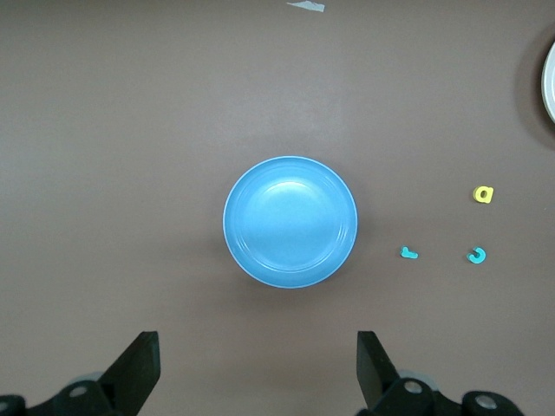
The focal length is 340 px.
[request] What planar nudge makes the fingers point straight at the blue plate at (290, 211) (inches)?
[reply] right 1.0 inches and up 1.2 inches
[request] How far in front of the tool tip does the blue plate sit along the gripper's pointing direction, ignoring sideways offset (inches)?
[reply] about 13.8 inches
